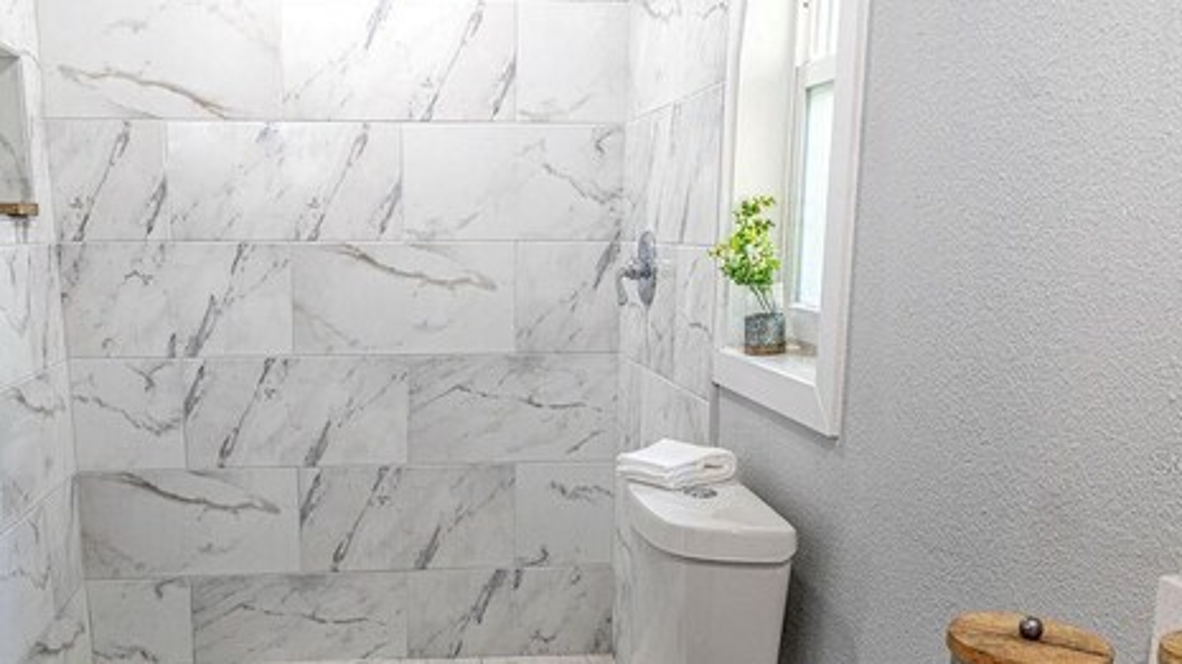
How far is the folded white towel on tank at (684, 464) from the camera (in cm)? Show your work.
Endpoints: (617, 457), (736, 474)
Real span ~ 20.7 cm
Apparent span = sqrt((736 - 617)**2 + (474 - 457)**2) = 120 px
Focal length ~ 1150 px
Distance = focal length * real span / apparent span = 1150 * 20.7 / 120 = 198.4 cm
